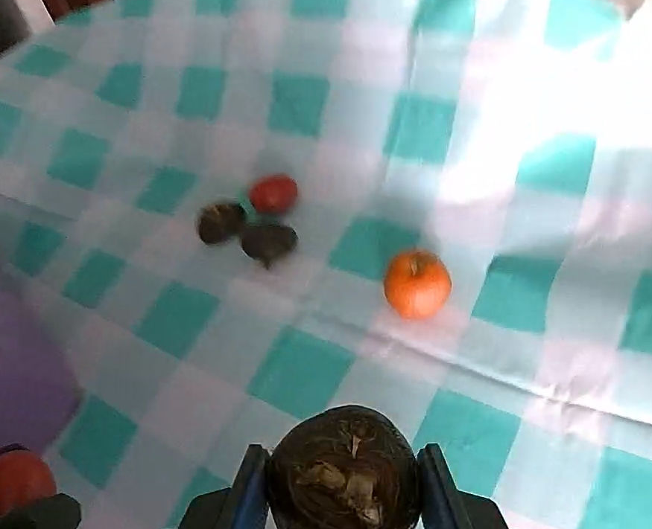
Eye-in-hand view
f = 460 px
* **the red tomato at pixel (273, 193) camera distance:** 36.3 cm
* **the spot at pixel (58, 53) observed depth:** 43.7 cm
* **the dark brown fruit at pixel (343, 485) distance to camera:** 9.9 cm
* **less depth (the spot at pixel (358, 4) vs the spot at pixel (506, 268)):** The spot at pixel (506, 268)
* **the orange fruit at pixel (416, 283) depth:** 27.8 cm
